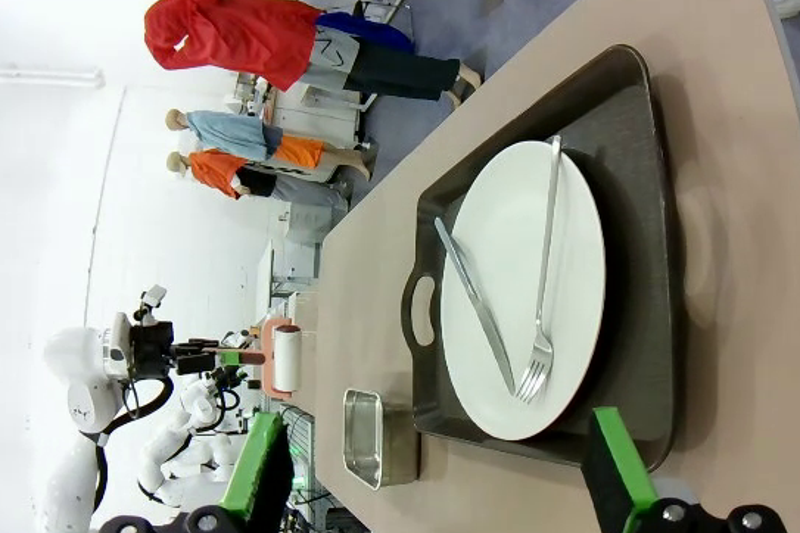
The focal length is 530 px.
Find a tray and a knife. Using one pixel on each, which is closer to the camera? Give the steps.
Tray: pixel (603, 114), depth: about 40.0 cm
Knife: pixel (485, 317), depth: about 50.9 cm
Depths: 40.0 < 50.9
Closer: tray
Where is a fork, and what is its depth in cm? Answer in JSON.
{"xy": [541, 359], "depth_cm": 42.4}
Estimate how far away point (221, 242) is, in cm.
450.3
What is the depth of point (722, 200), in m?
0.29
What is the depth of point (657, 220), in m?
0.34
